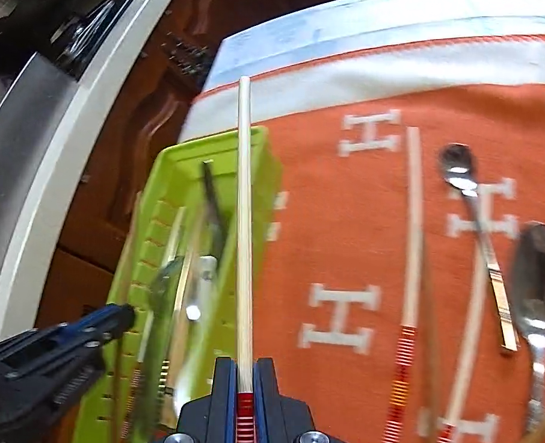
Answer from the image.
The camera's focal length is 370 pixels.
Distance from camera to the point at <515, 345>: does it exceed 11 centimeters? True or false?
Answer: True.
